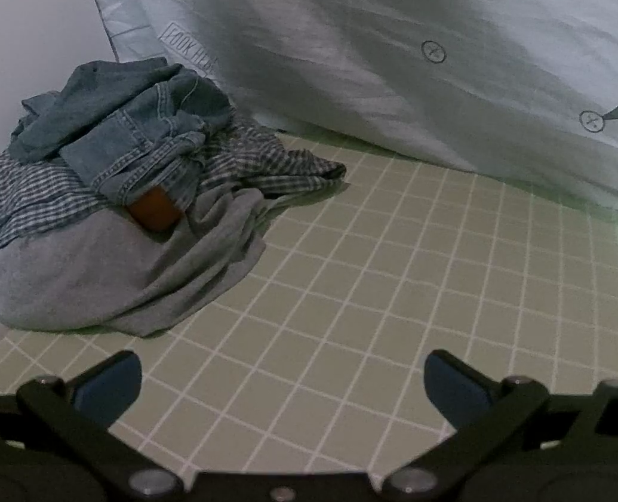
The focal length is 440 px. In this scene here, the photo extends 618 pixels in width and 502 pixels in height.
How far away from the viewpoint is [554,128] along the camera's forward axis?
1.361 ft

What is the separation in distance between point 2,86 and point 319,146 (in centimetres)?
50.4

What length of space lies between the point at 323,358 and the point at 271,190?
0.716 ft

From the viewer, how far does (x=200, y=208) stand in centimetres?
44.9

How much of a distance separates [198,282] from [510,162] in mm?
379

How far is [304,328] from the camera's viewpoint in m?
0.370

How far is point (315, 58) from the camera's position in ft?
1.750

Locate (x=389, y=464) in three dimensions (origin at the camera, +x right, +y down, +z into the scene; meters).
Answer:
(0.055, 0.142, 0.269)

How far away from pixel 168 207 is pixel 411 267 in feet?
0.799

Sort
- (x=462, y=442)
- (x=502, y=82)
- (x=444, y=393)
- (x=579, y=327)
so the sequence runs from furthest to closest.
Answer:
(x=502, y=82), (x=579, y=327), (x=444, y=393), (x=462, y=442)

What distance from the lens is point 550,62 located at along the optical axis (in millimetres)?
371

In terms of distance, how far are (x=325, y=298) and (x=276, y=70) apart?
1.131 feet

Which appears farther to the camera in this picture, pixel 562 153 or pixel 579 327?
pixel 562 153

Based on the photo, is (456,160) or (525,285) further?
(456,160)

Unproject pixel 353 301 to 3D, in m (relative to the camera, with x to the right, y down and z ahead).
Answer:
(0.039, 0.045, 0.389)

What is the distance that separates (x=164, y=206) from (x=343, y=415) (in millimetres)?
261

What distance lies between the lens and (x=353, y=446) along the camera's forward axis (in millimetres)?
282

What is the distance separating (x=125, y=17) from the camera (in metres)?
0.647

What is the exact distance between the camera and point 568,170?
43.9cm

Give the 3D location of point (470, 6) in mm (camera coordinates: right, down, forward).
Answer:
(168, -248, 384)

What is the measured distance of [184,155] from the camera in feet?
1.438

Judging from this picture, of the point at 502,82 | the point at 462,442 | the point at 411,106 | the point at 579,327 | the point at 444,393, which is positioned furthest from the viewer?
the point at 411,106

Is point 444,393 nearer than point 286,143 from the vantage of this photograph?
Yes
